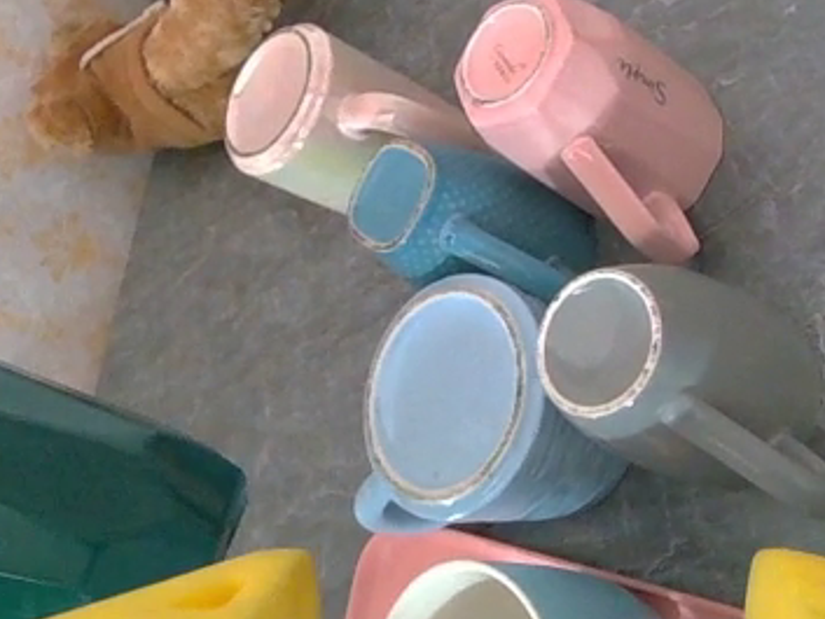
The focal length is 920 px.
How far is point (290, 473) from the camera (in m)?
0.56
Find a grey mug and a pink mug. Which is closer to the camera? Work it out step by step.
Grey mug: at (674, 377), depth ≈ 30.2 cm
Pink mug: at (580, 99), depth ≈ 36.4 cm
Comparison: 30.2 < 36.4
Closer: grey mug
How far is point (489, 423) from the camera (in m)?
0.36
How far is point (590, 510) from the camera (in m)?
0.42
